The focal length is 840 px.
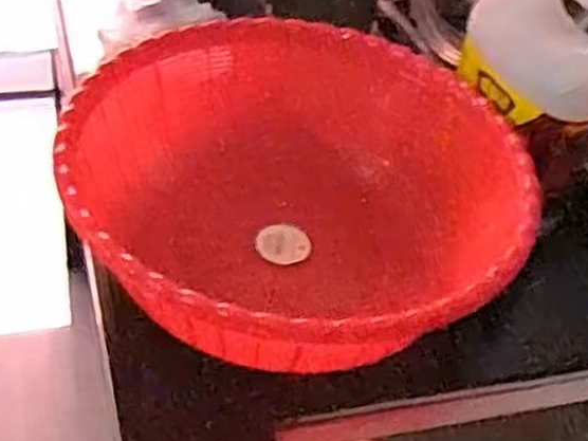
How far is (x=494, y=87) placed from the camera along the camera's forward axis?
71.3 cm

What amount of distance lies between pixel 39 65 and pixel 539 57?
5.859 ft

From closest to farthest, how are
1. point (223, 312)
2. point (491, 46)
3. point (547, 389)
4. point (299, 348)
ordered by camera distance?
point (223, 312)
point (299, 348)
point (547, 389)
point (491, 46)

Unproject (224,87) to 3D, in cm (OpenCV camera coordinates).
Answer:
(-6.3, -12.0, 75.7)

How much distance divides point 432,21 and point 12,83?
59.46 inches

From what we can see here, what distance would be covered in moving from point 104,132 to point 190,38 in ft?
0.418

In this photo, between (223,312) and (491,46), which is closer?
(223,312)

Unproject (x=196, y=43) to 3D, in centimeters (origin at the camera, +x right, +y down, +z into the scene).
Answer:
(-8.7, -15.7, 74.1)

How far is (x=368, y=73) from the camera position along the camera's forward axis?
2.504ft

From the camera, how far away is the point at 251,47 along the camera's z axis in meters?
0.754

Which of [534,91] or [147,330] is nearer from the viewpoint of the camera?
[147,330]

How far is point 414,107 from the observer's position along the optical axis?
755mm

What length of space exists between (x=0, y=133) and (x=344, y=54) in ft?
5.128

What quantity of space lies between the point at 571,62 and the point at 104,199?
1.280 ft

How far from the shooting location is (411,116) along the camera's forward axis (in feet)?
2.483

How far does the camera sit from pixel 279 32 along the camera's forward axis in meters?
0.756

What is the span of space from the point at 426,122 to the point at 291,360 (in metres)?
0.273

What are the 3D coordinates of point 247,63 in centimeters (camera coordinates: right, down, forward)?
(-4.2, -14.1, 75.7)

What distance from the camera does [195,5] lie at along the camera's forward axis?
0.925 metres

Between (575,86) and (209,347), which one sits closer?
(209,347)

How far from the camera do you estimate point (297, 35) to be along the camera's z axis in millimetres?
764

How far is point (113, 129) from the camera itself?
0.682 meters

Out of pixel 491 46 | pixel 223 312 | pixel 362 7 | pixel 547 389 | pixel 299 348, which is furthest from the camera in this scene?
pixel 362 7
